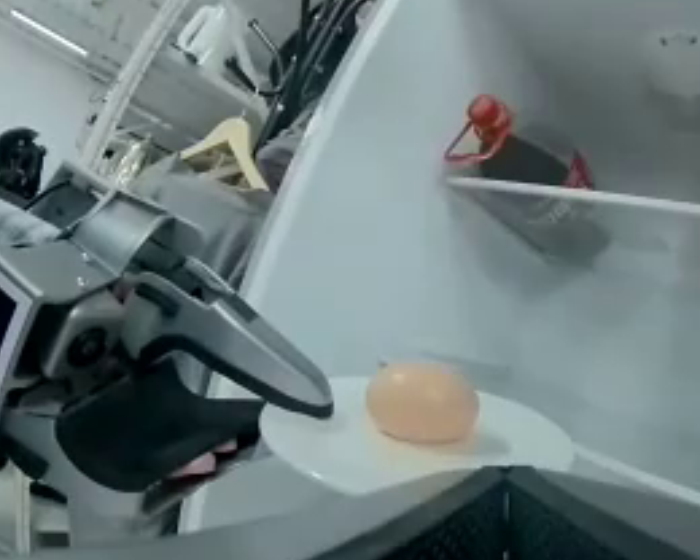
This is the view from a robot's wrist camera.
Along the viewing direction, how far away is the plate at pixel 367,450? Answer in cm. Close to 17.4 cm.
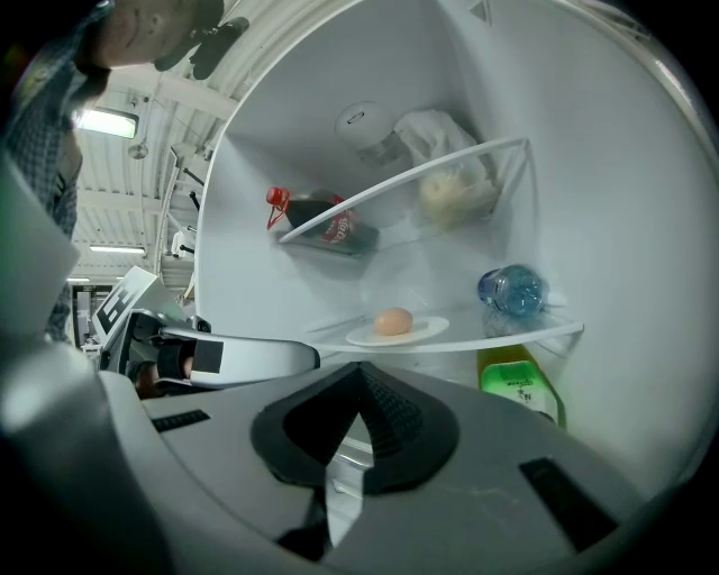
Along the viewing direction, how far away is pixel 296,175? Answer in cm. Close to 35.5 cm.
